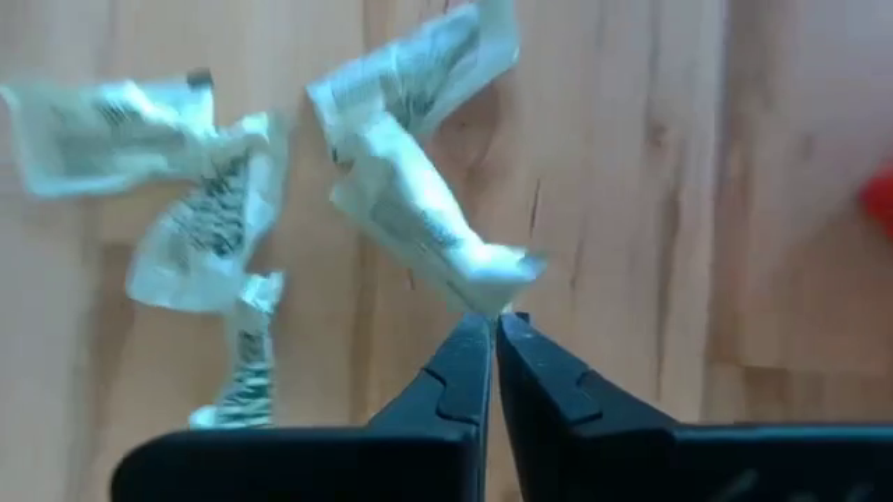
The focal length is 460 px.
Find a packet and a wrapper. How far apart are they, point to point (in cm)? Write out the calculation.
Packet: at (106, 137), depth: about 13.2 cm
Wrapper: at (197, 248), depth: about 12.6 cm
Difference in the image plane: about 4.5 cm
Depth difference = 13.2 - 12.6 = 0.6 cm
Straight-line distance = sqrt(difference in the image plane^2 + depth difference^2) = sqrt(4.5^2 + 0.6^2) = 4.5 cm
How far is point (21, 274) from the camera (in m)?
0.138
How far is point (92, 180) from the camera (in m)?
0.132
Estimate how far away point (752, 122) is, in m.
0.115
